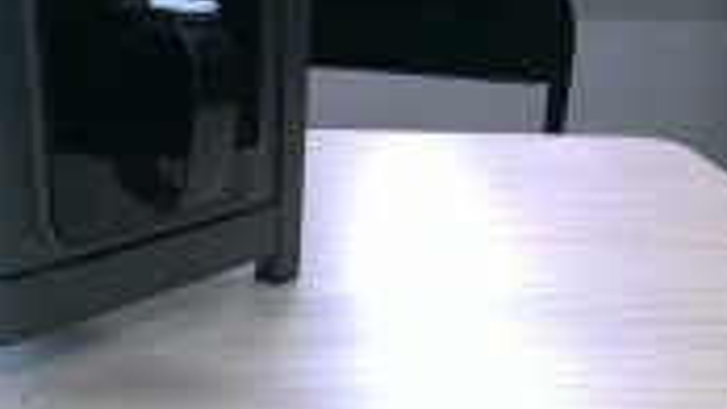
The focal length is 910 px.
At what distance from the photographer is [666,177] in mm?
513

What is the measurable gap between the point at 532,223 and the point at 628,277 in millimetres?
66

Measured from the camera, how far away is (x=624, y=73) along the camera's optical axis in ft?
5.527

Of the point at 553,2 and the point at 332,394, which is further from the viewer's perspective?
the point at 553,2

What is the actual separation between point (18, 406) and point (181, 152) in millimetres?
80

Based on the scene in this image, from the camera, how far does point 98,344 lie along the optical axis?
10.60 inches

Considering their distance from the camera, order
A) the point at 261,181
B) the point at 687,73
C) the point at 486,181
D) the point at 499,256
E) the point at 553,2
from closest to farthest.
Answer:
the point at 261,181
the point at 499,256
the point at 486,181
the point at 553,2
the point at 687,73

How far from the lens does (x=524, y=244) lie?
0.386 metres

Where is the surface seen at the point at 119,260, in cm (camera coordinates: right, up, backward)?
(-6.7, -1.5, -24.3)

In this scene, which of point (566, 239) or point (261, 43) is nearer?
point (261, 43)

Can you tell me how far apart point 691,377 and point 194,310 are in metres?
0.151

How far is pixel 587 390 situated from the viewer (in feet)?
0.865

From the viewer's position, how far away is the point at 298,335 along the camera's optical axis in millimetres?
283

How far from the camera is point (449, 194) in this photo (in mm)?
455

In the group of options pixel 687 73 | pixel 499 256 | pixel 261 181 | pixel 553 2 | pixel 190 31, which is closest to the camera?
pixel 190 31

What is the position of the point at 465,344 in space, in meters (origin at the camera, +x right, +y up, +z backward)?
(0.030, -0.043, -0.288)

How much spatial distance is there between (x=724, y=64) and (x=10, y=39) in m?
1.655

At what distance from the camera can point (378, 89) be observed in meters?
1.083

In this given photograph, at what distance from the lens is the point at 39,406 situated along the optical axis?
0.753 ft

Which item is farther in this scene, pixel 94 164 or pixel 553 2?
pixel 553 2

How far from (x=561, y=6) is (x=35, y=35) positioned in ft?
2.460

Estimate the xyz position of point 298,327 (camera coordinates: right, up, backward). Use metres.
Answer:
(-0.021, -0.039, -0.289)

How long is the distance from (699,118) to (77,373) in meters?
1.622
